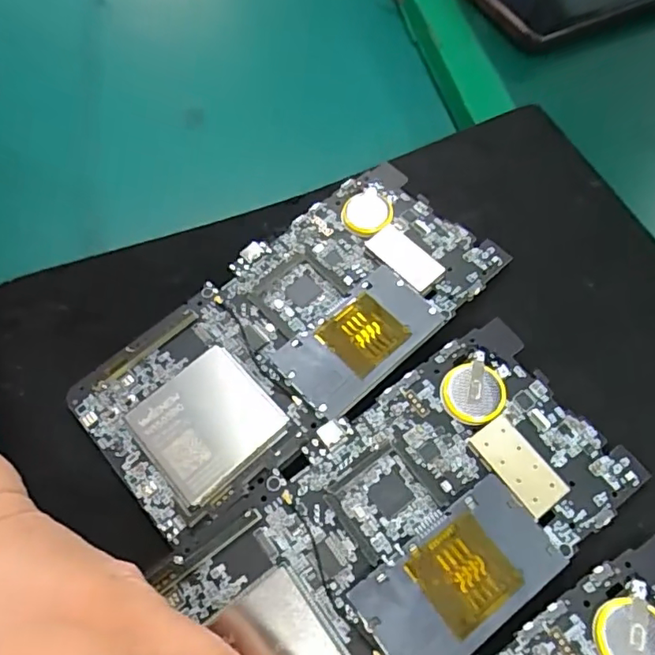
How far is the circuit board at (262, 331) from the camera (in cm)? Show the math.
Opposite edges: (122, 482), (446, 219)
True span ≈ 15.0 cm
Apparent span = √((446 − 122)² + (482 − 219)²) = 417 px
Focal length ≈ 560 px
Distance = focal length × true span / apparent span = 560 × 15.0 / 417 = 20.1 cm
